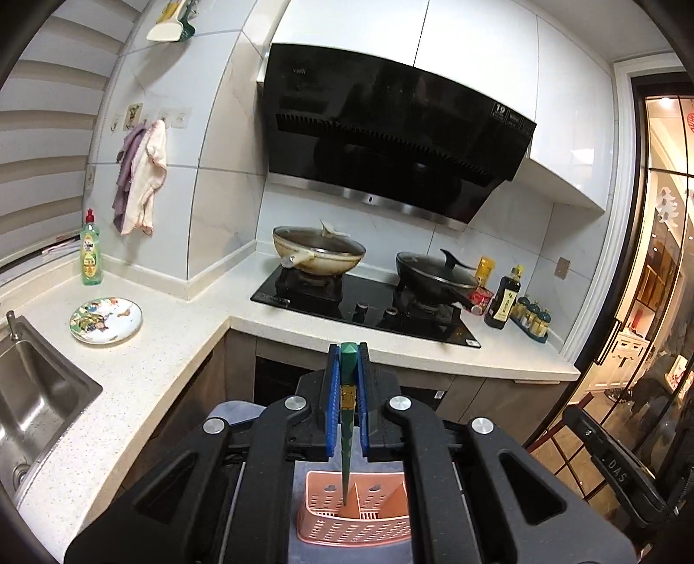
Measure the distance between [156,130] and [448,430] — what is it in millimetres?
785

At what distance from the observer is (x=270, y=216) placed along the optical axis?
3.791 feet

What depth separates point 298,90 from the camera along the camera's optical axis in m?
0.665

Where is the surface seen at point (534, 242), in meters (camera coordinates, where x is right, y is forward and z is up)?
(1.007, 1.173, 0.211)

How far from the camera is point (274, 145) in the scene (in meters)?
0.914

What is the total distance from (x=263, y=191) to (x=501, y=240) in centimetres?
117.2

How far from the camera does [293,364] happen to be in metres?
0.713

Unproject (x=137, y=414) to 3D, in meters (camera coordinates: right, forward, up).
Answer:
(-0.334, 0.283, -0.212)

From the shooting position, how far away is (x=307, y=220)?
3.804ft

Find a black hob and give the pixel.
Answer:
(365, 304)

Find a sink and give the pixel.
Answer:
[35, 404]

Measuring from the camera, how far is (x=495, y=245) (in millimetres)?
1187

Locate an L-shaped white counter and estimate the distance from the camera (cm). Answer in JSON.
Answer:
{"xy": [143, 378], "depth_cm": 35.7}

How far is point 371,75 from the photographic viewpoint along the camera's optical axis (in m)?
0.614

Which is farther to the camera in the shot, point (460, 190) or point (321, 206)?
point (321, 206)

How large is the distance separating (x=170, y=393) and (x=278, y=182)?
925 millimetres

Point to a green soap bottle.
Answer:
[90, 250]

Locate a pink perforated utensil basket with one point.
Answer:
[356, 527]

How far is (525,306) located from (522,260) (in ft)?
0.880

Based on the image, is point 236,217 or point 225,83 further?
point 236,217

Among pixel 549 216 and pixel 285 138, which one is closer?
pixel 285 138

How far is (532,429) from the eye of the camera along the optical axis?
0.868m

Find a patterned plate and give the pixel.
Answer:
[105,320]
